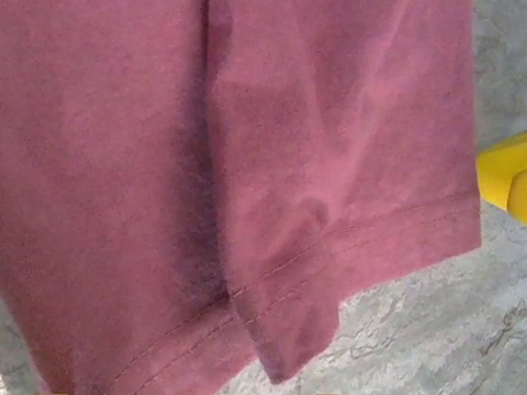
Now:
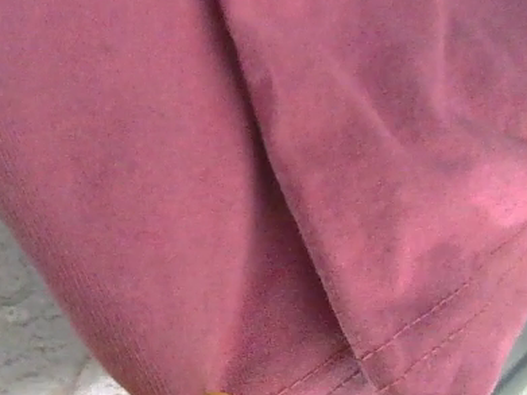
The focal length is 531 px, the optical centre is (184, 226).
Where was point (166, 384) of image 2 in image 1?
moved
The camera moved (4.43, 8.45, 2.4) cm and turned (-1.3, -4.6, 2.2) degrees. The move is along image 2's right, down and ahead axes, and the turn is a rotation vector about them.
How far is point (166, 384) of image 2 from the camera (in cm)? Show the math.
Same point in image 1: it moved, so can't triangulate
Depth ~ 8.3 cm
